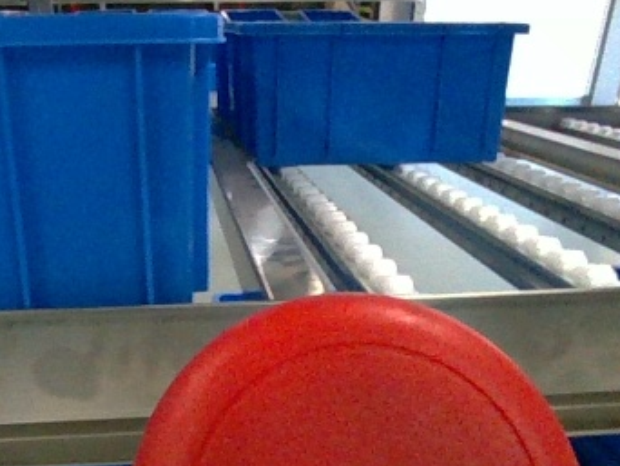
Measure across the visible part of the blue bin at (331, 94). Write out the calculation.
Physical size ≈ 33.0 cm
Opposite edges: (231, 94), (504, 94)
Size in the image = 504 - 231 = 273 px
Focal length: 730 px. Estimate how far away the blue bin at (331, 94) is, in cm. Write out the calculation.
Depth = focal length × physical size / size in the image = 730 × 33.0 / 273 = 88.2 cm
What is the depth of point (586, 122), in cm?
134.5
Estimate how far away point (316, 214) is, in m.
0.74
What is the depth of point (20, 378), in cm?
38.1
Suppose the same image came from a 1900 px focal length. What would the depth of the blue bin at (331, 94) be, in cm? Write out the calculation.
Depth = focal length × physical size / size in the image = 1900 × 33.0 / 273 = 229.7 cm
